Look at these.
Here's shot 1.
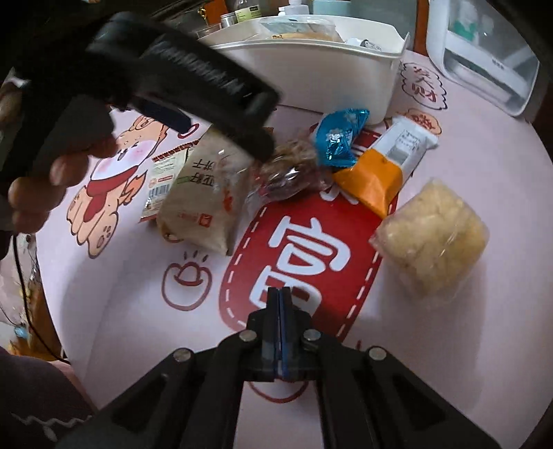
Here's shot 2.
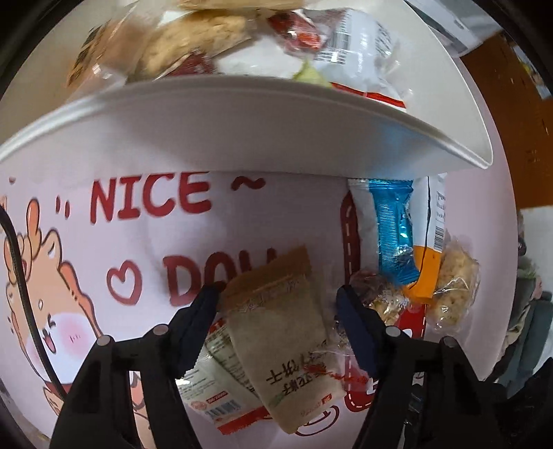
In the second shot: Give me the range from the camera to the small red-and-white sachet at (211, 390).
103 mm.
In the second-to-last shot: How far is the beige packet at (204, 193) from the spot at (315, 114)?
148 mm.
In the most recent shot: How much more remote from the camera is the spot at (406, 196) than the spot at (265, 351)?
21 mm.
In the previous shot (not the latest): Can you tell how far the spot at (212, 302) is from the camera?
137 mm.
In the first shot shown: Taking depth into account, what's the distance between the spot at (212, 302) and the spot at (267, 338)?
71 mm.
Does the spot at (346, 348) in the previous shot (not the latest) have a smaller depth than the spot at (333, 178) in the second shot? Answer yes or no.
Yes.
